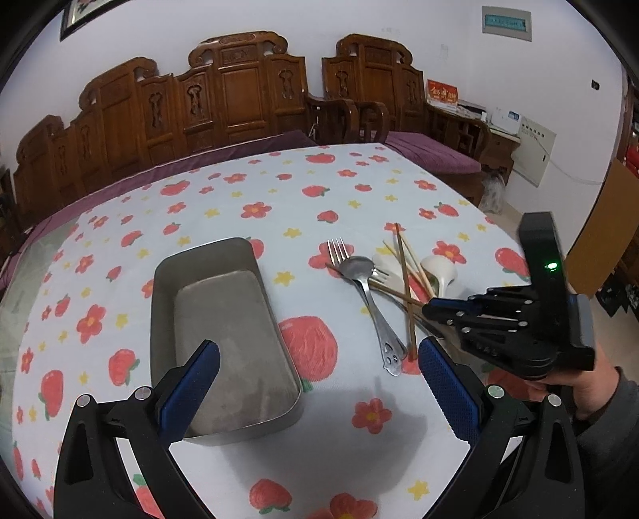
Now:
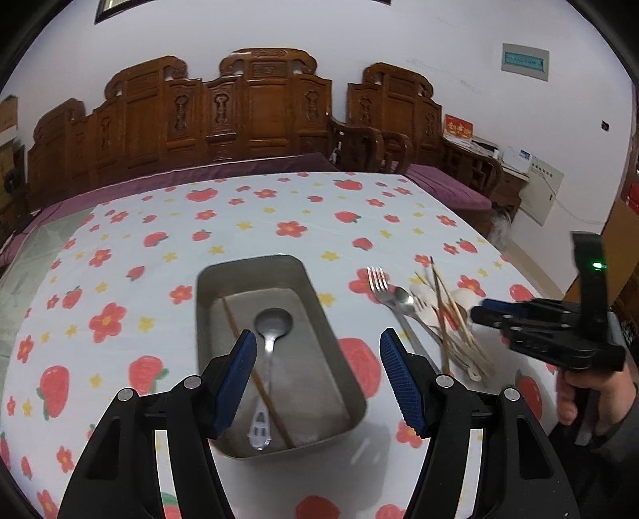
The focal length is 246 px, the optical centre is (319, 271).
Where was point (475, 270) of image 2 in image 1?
[455, 234]
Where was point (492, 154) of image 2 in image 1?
[480, 116]
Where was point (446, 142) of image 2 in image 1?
[430, 107]
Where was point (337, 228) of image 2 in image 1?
[303, 204]
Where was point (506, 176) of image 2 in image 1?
[495, 138]
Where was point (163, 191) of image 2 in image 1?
[140, 190]
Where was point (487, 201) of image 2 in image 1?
[476, 164]
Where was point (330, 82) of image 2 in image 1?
[302, 59]
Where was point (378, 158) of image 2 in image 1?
[353, 129]
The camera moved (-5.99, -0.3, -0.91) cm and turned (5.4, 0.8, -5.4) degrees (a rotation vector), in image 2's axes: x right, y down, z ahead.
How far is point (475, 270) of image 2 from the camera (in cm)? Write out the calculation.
Match in image 1: (455, 234)
Lens distortion: too large to triangulate
Depth by eye ≈ 39.7 cm
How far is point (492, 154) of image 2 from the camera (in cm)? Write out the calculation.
Match in image 1: (480, 116)
Lens distortion: too large to triangulate
Depth by eye ≈ 133.1 cm
